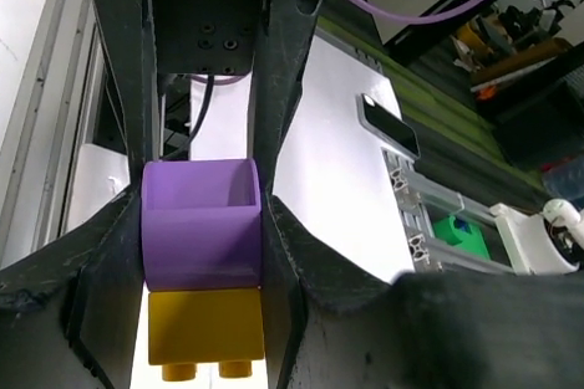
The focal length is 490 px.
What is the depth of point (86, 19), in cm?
58.3
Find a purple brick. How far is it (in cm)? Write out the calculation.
Location: (202, 205)
Endpoints: (199, 162), (202, 288)
Size in the image = √((202 − 199)² + (288 − 162)²) = 126 px
Real size ≈ 3.6 cm
Distance from the camera = focal length × real size ÷ size in the image = 490 × 3.6 ÷ 126 = 14.0 cm
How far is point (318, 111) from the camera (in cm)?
77.5
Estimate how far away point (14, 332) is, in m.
0.054
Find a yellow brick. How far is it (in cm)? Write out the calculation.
Location: (199, 326)
Endpoints: (204, 291), (206, 362)
Size in the image = √((206 − 204)² + (362 − 291)²) = 71 px
Real size ≈ 1.9 cm
Distance from the camera = focal length × real size ÷ size in the image = 490 × 1.9 ÷ 71 = 13.1 cm
